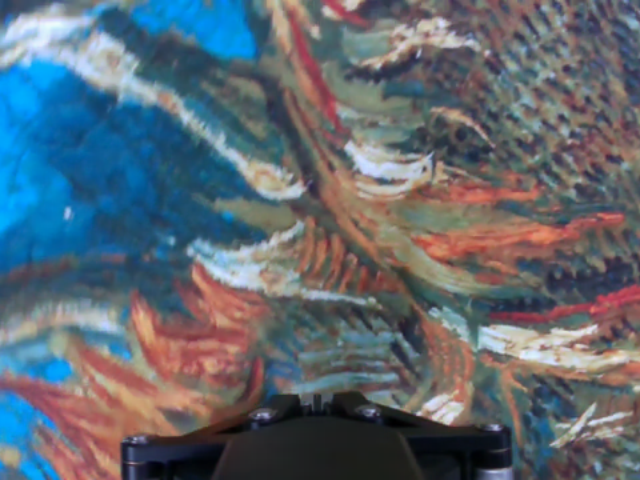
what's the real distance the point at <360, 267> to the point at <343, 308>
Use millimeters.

~21 mm

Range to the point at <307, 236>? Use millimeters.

~281 mm

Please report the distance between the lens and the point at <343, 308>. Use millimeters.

~286 mm

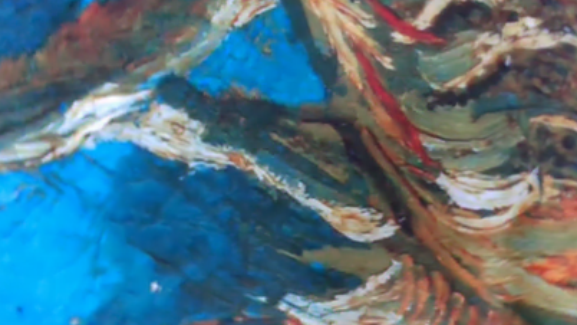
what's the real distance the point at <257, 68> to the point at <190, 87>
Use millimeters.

~28 mm

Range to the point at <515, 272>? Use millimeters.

~271 mm

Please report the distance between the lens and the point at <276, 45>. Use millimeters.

~257 mm

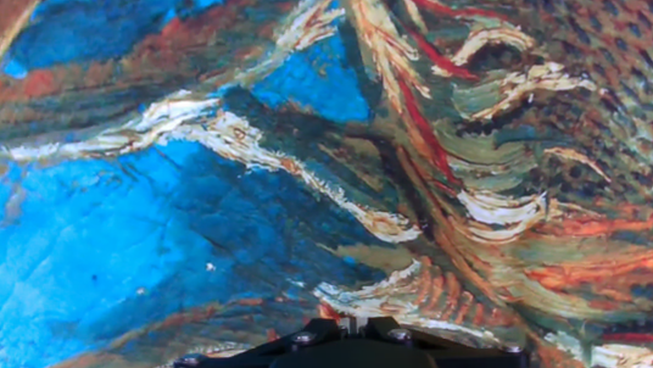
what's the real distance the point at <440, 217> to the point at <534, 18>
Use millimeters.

~100 mm

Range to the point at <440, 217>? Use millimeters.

~264 mm

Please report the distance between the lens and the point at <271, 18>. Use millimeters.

~244 mm

